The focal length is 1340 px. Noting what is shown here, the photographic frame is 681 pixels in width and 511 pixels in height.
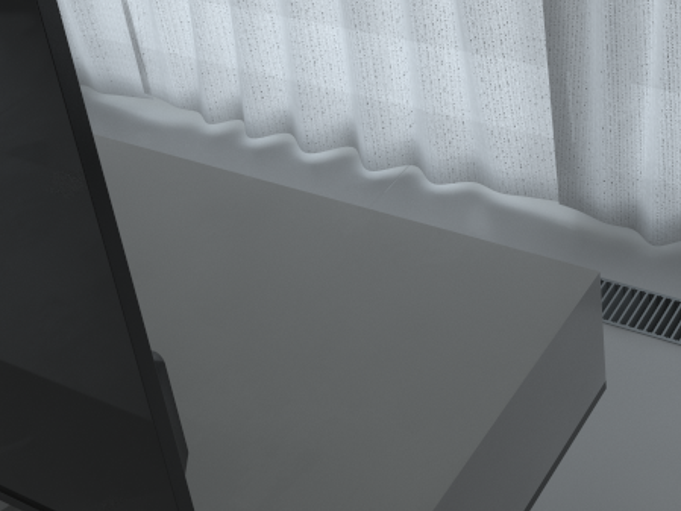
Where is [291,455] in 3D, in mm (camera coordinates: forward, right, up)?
(1557, -53, -220)

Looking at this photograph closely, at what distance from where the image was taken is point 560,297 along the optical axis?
1.70m

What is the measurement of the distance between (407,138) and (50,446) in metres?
1.60

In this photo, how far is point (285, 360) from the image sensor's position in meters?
1.68

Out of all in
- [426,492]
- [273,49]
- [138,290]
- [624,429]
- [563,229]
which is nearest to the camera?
[426,492]

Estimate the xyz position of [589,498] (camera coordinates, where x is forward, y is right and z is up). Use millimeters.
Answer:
(2101, 379, -364)

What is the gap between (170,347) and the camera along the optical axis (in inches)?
68.2

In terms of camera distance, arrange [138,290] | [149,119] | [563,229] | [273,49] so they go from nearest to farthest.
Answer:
[138,290]
[563,229]
[273,49]
[149,119]

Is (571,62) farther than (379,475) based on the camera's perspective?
Yes

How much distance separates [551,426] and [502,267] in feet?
0.69

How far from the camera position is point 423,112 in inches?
106

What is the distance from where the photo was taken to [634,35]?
228cm

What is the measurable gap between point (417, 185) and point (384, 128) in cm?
14

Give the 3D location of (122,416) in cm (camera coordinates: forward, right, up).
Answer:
(121, -19, -14)

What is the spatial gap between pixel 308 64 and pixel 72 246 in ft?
5.74

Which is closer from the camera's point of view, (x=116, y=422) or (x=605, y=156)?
(x=116, y=422)

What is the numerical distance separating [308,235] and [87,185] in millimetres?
855

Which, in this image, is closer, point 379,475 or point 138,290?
point 379,475

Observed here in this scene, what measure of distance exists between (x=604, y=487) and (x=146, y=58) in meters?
1.55

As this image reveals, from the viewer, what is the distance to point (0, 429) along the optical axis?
1.36m

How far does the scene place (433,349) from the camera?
166 centimetres

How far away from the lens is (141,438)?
1.22 metres

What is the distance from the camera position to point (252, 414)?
1.62 meters
